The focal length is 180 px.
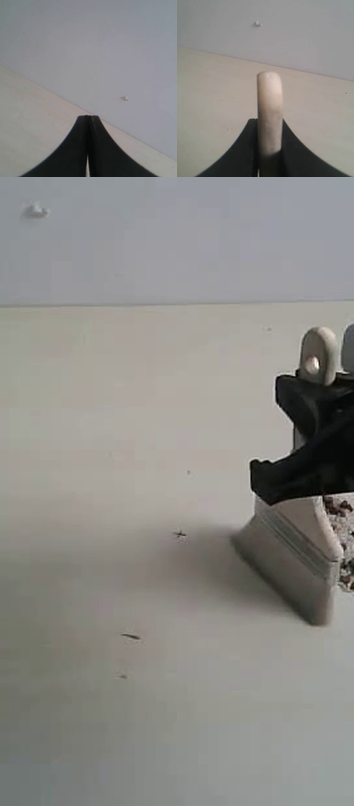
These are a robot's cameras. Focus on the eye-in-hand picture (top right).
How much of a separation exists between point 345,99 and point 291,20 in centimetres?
24.2

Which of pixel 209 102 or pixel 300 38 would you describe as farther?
pixel 300 38

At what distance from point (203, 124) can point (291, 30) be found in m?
0.328

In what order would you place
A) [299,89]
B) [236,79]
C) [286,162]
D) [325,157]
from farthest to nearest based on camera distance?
[236,79] → [299,89] → [325,157] → [286,162]

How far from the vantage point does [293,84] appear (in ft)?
1.595

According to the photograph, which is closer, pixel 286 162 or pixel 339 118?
pixel 286 162

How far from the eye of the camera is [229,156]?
76 mm

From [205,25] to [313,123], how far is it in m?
0.494

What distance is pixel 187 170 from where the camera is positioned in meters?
0.290

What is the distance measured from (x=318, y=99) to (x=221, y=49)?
1.299ft

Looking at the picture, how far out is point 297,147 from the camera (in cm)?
8.3

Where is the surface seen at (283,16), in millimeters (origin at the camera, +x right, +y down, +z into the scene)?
(49, -195, 484)

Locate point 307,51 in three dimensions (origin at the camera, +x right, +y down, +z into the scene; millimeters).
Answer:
(117, -103, 505)

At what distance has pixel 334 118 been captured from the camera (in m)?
0.376

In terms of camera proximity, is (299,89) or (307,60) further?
(307,60)

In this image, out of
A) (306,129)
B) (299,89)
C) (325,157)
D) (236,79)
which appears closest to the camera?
(325,157)

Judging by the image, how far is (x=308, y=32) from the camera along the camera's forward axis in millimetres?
476

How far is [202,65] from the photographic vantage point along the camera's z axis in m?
0.601

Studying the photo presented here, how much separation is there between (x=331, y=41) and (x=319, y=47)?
0.033m

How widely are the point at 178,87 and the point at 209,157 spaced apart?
25.7 centimetres

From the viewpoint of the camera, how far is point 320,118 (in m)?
0.377

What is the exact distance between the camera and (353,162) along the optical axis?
29.4 cm

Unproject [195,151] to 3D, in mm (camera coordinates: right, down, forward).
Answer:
(-121, 108, 319)
